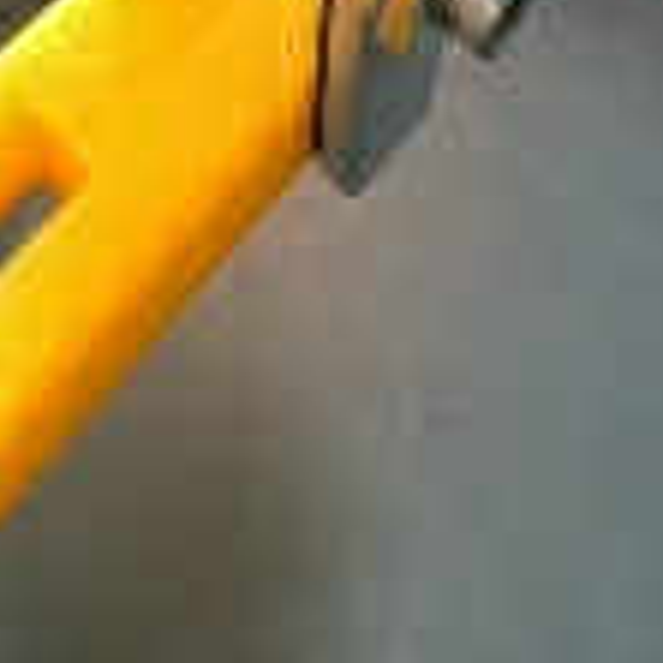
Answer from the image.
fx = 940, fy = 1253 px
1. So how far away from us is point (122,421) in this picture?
Approximately 0.231 m.
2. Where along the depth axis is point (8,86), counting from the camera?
Approximately 0.135 m.
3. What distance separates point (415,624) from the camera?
Approximately 0.216 m.
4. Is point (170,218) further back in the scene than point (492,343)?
Nope.
